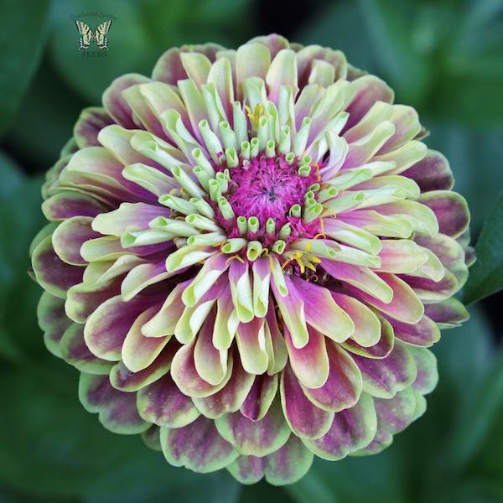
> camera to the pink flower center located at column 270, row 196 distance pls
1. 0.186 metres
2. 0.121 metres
1
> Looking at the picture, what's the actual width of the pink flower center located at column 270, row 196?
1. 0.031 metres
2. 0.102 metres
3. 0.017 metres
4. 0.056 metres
3
